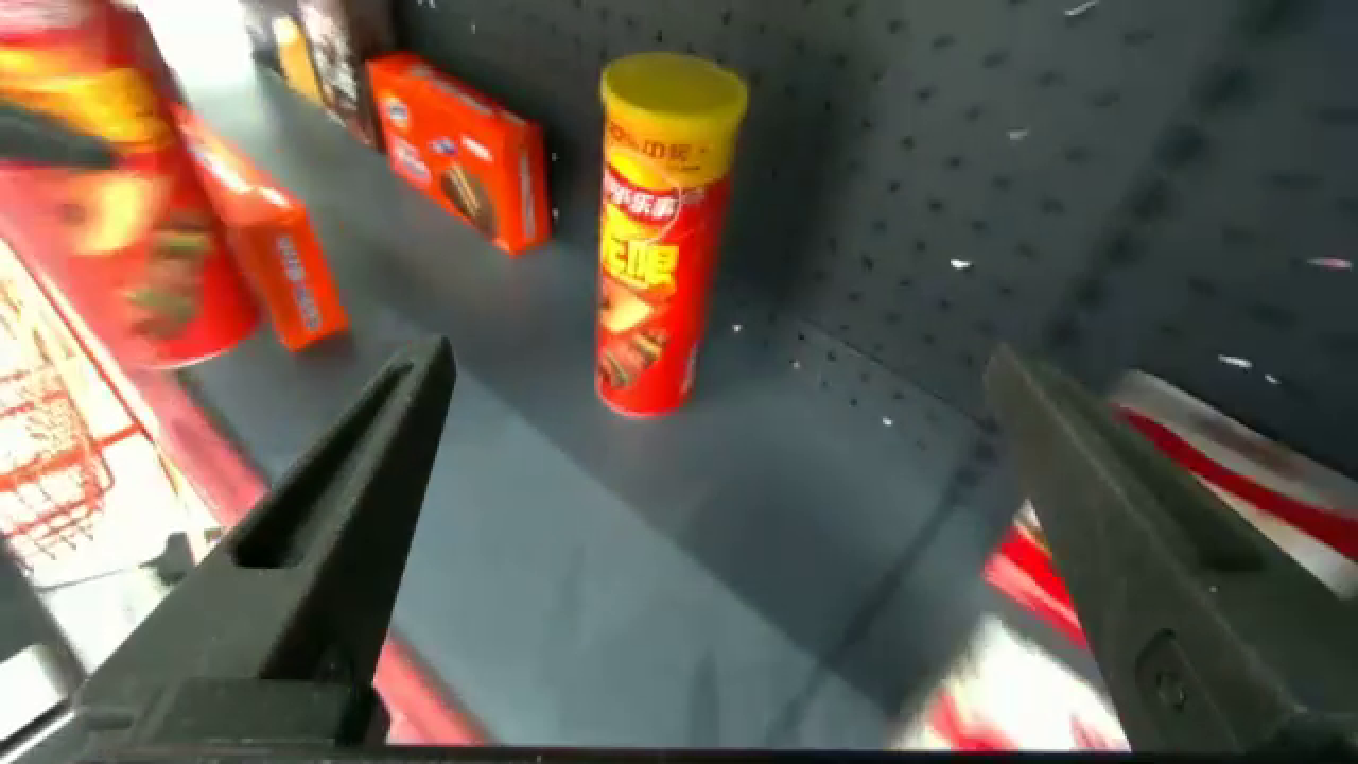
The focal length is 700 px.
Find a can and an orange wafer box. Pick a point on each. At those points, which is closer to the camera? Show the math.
Can: at (675, 98), depth ≈ 30.7 cm
Orange wafer box: at (463, 147), depth ≈ 50.6 cm
Compare the depths: 30.7 < 50.6
Closer to the camera: can
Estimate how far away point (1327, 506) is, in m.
0.279
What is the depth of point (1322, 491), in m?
0.282
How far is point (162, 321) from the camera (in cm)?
31.6
